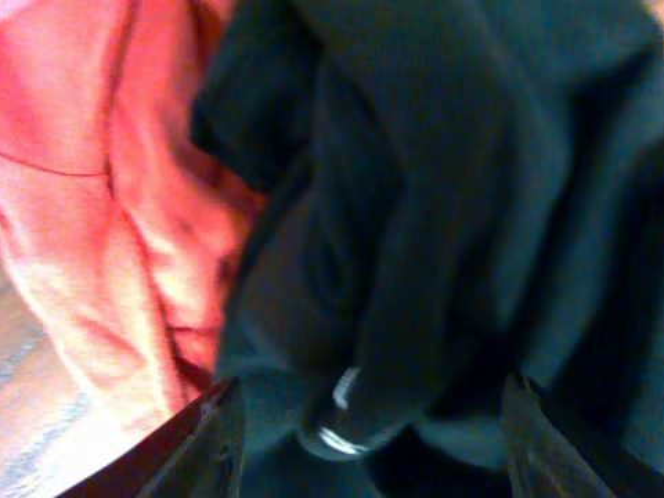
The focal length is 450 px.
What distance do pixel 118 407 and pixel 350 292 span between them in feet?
0.340

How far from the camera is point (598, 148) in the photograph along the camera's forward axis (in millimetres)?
84

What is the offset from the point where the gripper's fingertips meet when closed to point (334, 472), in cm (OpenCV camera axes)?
(-0.7, 3.0, 3.5)

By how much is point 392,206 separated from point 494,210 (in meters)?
0.019

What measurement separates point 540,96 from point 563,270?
0.035 metres

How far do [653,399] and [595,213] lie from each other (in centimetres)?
3.6

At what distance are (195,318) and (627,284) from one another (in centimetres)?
12.5

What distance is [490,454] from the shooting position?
0.340ft

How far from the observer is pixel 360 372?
0.283 ft

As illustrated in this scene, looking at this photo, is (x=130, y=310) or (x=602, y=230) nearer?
(x=602, y=230)

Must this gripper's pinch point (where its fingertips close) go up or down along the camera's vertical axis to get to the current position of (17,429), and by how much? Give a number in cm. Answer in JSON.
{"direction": "down", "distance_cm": 2.3}

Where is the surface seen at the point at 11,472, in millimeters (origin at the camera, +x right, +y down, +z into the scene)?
(-102, 71, 152)

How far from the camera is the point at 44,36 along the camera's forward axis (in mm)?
130

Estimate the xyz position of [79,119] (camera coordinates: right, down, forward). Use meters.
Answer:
(-0.072, -0.037, 0.135)

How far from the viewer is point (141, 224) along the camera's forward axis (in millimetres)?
143

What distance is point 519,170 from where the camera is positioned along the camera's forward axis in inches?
3.13

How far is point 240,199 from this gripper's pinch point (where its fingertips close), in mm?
81

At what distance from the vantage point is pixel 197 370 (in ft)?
0.518

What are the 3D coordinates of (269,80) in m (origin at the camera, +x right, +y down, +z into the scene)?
(-0.015, -0.042, 0.113)

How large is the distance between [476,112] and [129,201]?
108mm

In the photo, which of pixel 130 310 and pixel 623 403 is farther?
pixel 130 310

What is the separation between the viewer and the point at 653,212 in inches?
3.18

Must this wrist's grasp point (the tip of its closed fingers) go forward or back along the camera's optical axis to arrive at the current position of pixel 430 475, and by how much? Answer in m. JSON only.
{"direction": "forward", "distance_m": 0.022}

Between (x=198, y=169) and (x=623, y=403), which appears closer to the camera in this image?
(x=623, y=403)

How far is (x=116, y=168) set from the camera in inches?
5.50
